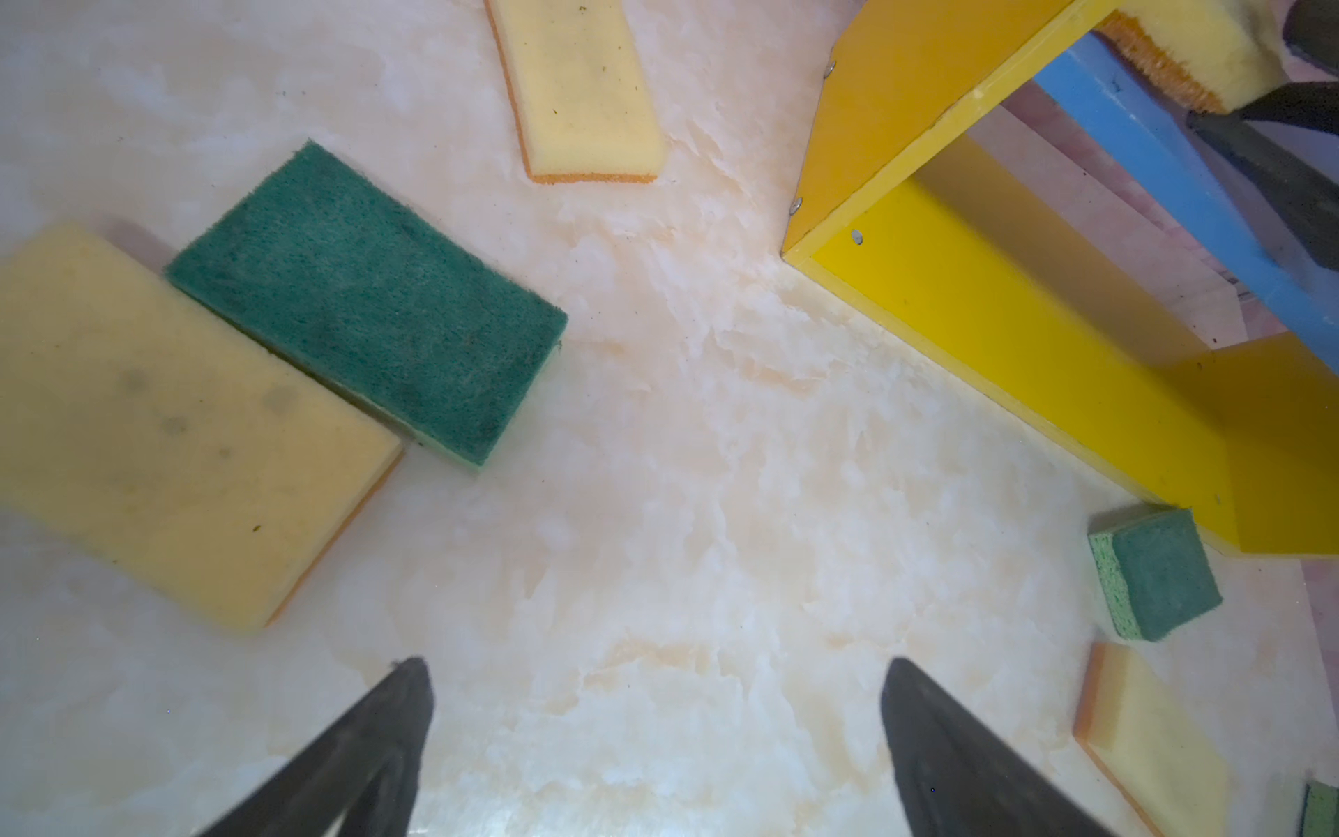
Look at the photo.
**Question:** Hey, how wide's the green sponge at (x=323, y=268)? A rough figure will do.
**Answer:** The real-world width of the green sponge at (x=323, y=268) is close to 7 centimetres.

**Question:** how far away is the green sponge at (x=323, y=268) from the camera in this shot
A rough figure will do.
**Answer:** The photo places the green sponge at (x=323, y=268) at a depth of 17 centimetres.

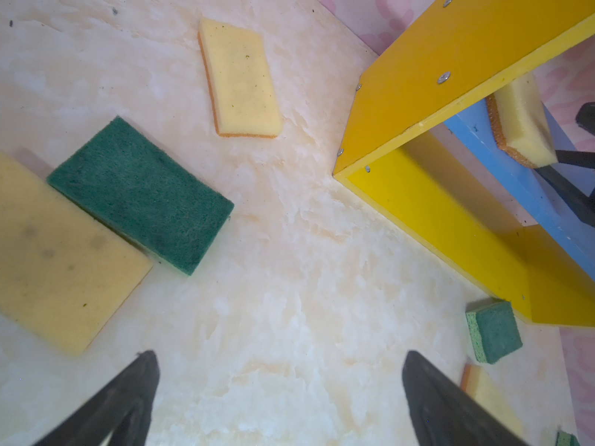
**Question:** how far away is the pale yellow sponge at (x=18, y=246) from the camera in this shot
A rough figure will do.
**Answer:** The photo places the pale yellow sponge at (x=18, y=246) at a depth of 15 centimetres.

